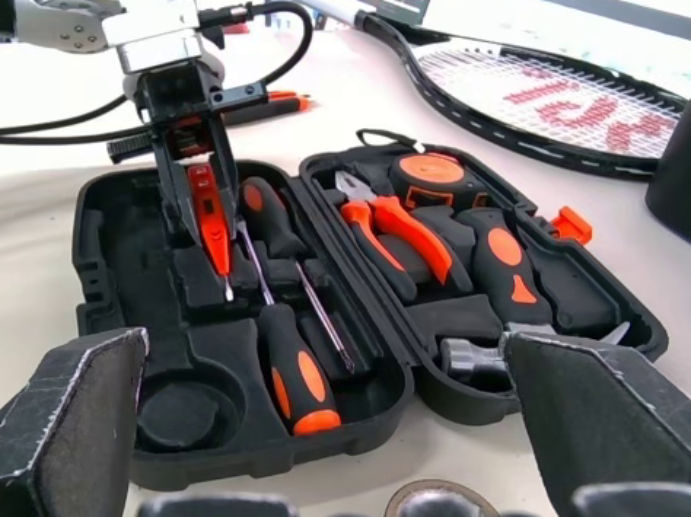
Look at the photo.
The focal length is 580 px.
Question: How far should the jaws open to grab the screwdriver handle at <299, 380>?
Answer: Maybe 2.2cm.

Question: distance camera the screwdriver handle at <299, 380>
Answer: That's 26.0cm.

